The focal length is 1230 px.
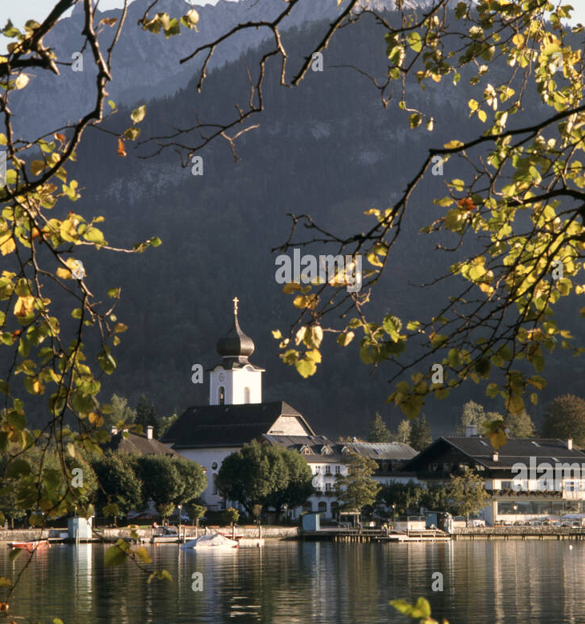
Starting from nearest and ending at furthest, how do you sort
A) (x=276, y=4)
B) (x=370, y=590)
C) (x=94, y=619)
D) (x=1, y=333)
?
1. (x=1, y=333)
2. (x=276, y=4)
3. (x=94, y=619)
4. (x=370, y=590)

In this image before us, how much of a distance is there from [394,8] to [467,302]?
2916 mm

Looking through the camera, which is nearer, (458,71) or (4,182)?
(4,182)

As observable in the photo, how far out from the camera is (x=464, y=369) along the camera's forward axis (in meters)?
5.41

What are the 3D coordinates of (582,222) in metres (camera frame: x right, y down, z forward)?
(1.34, -0.42, 5.68)

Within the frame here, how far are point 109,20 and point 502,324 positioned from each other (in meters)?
2.36

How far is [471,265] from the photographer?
592cm

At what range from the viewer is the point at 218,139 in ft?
20.7

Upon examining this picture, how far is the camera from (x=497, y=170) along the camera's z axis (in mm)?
6231

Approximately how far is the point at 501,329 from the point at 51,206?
2612mm

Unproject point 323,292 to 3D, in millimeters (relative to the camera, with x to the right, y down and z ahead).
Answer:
(138, -86, 5424)

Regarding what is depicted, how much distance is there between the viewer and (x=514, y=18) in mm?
7930

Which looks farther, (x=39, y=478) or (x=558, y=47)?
(x=558, y=47)

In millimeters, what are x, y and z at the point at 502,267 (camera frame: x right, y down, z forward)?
(1052, -223, 6166)

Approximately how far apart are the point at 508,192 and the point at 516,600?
5432 centimetres

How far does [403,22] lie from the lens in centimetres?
793

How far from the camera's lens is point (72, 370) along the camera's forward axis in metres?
4.82

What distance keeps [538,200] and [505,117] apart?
1.13 meters

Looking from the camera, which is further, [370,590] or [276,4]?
[370,590]

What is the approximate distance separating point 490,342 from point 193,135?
65.8 inches

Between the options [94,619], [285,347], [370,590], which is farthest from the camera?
[370,590]

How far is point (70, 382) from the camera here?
15.8 ft

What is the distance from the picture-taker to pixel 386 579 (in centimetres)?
7202
